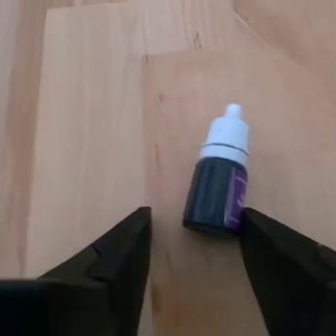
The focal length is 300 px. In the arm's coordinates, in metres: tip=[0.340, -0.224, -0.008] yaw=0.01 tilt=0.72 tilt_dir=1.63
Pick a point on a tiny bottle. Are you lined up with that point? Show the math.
Tiny bottle: pixel (221, 182)
Spot straight below the gripper: (197, 223)
Gap right in the picture: about 0.008 m
Gap up in the picture: about 0.009 m
Picture right, in the arm's axes = (cos(yaw), sin(yaw)) = (cos(0.01), sin(0.01)) = (1.000, 0.010)
Picture up, in the arm's axes = (-sin(yaw), cos(yaw)) = (-0.010, 1.000)
Move = gap right * picture right + gap up * picture up = 0.008 * (1.000, 0.010) + 0.009 * (-0.010, 1.000) = (0.008, 0.009) m
Target = tip + move = (0.340, -0.224) + (0.008, 0.009) = (0.348, -0.215) m
Distance to move = sqrt(0.008^2 + 0.009^2) = 0.012 m
Lined up (within 0.02 m)? 0.012 < 0.02, so yes
